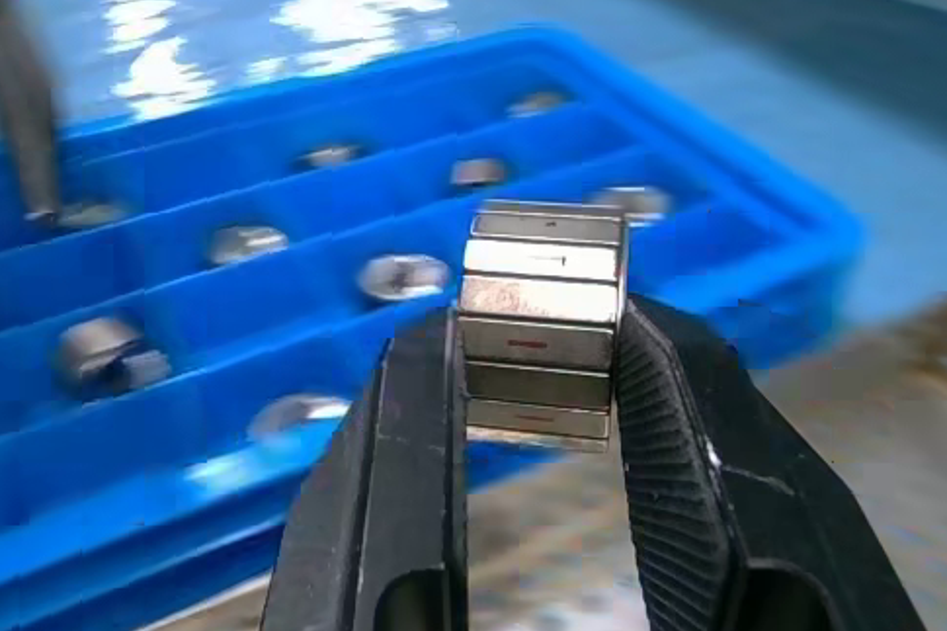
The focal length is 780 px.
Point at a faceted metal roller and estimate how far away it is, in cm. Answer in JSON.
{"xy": [541, 301], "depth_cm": 9.5}
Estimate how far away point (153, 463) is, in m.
0.248
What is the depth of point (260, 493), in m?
0.188
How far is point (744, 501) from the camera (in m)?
0.063
